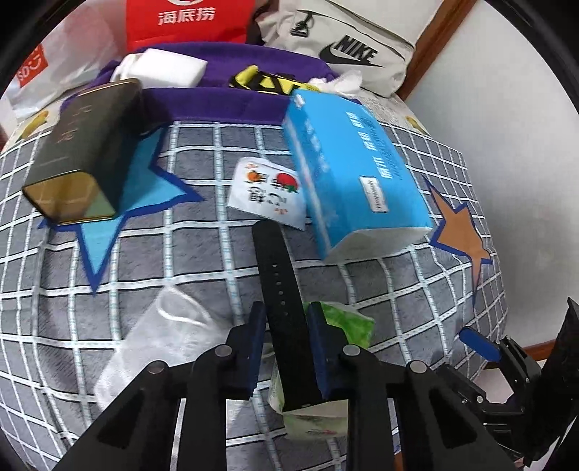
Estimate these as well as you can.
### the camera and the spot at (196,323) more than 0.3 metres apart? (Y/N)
N

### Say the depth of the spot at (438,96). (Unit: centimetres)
around 40.9 centimetres

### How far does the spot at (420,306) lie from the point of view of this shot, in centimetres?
around 17.6 centimetres

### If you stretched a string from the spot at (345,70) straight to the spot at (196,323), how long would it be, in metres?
around 0.466 metres

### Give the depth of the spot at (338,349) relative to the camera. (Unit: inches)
around 3.3 inches

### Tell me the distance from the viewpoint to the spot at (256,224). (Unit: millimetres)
around 158 millimetres

